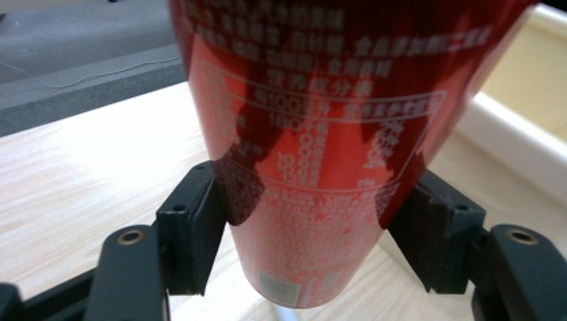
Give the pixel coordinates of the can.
(321, 154)

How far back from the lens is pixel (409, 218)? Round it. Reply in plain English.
Measured from the camera, pixel (409, 218) is 8 centimetres away.

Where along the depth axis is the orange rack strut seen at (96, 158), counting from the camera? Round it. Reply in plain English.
I can't see the orange rack strut here.

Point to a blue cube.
There isn't a blue cube in this view.

